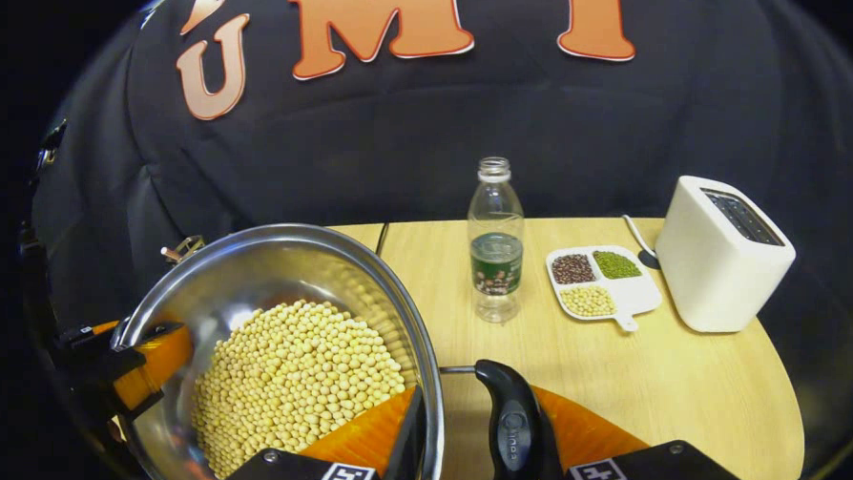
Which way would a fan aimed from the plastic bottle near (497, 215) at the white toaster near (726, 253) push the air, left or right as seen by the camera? right
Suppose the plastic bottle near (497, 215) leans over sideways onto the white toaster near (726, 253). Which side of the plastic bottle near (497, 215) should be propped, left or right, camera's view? right
